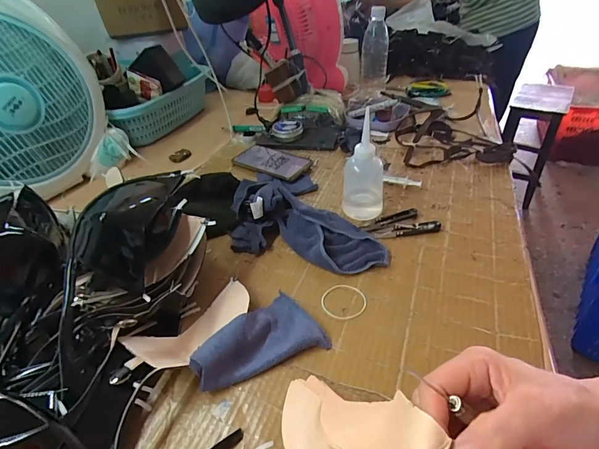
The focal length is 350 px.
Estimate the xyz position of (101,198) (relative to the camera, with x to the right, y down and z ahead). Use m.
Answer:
(-0.220, -0.029, 0.387)

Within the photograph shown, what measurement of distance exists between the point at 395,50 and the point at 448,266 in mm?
863

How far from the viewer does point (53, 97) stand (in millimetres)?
631

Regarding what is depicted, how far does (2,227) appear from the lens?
378mm

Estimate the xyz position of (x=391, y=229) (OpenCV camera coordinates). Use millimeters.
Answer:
(142, 8, 536)

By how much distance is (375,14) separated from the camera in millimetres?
823

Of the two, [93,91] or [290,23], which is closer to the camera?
[93,91]

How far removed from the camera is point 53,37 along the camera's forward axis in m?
0.63

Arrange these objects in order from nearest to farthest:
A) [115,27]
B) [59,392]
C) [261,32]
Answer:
[59,392] → [115,27] → [261,32]

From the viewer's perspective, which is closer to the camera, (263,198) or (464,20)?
(263,198)

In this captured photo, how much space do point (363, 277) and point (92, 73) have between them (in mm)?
680

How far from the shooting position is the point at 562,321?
127.4 centimetres

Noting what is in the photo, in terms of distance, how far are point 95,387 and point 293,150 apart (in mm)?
563

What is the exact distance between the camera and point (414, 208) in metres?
0.57

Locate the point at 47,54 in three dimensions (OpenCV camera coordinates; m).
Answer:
(-0.450, -0.303, 0.620)

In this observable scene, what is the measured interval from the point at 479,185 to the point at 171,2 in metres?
0.74

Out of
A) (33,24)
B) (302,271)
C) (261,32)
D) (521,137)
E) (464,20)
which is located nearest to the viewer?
(302,271)

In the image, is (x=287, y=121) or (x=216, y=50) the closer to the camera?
(x=287, y=121)

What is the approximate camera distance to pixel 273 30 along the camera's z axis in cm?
100.5

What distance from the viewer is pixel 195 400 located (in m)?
0.37

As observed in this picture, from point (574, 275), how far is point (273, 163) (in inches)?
56.44

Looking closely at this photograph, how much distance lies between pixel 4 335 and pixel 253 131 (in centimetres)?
62.8

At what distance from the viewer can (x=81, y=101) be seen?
2.224ft
